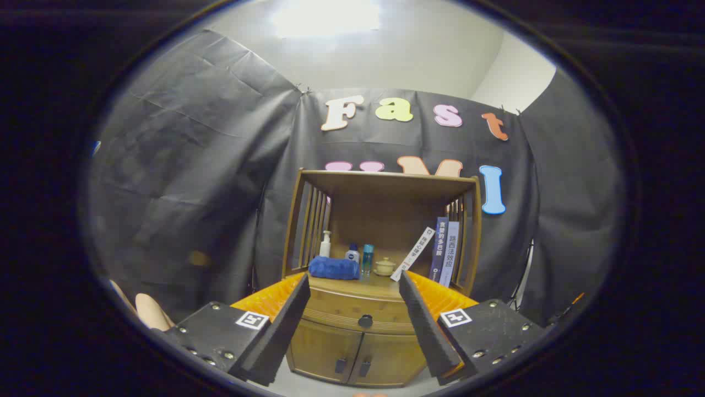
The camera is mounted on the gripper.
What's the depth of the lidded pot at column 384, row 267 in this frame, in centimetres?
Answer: roughly 64.2 centimetres
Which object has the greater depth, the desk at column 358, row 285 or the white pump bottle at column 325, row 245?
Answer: the white pump bottle
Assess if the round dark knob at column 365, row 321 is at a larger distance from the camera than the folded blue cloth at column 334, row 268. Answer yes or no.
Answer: no
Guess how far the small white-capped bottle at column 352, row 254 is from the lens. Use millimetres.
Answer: roughly 720 millimetres
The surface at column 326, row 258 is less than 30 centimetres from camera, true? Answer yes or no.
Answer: no
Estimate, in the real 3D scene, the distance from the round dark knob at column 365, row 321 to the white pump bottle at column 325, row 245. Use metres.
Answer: roughly 0.423 metres
